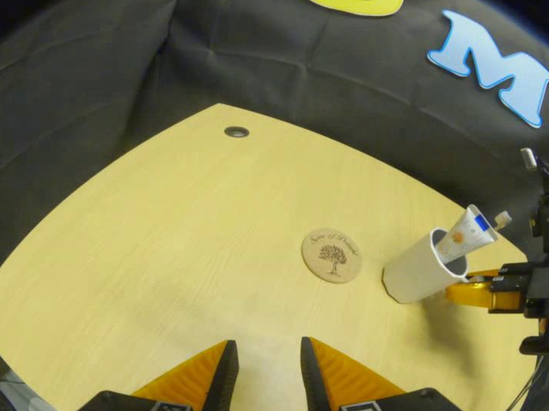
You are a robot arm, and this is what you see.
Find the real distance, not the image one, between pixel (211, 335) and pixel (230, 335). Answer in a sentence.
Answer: The distance is about 2.3 centimetres.
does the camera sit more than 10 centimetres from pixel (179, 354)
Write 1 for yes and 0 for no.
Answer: 1
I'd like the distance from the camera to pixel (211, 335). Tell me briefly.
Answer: 24.0 centimetres from the camera.
